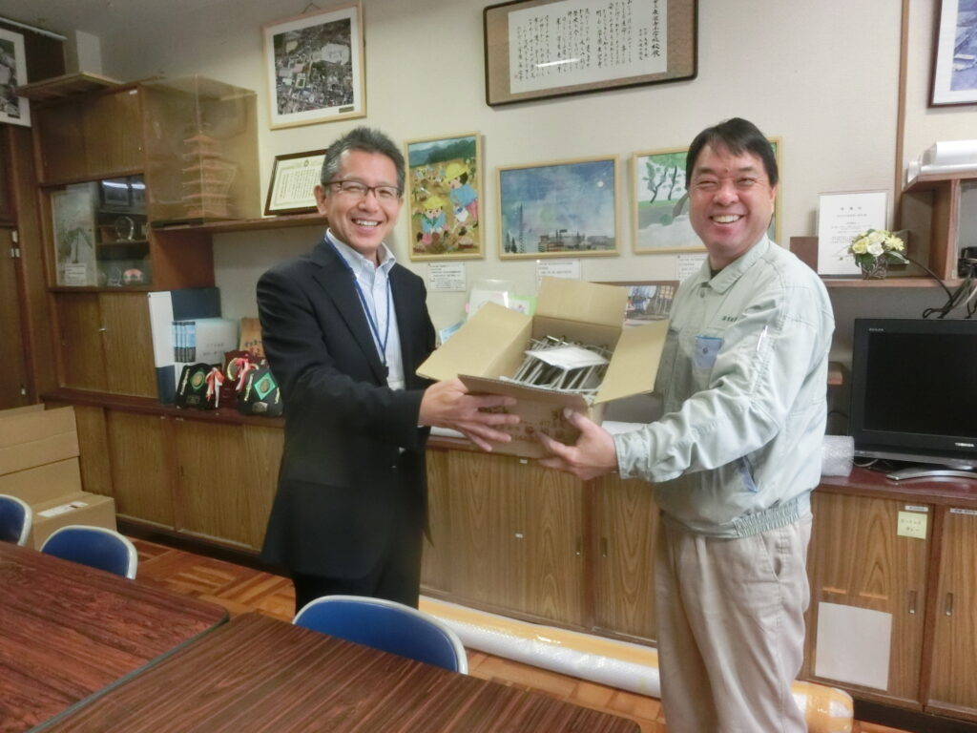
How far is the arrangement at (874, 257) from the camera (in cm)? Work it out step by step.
Edges: (848, 253), (906, 253)
Physical span ≈ 17.9 cm
Span in pixels = 906 − 848 = 58 px
Focal length ≈ 680 px
Depth = focal length × physical span ÷ span in pixels = 680 × 17.9 ÷ 58 = 209.9 cm
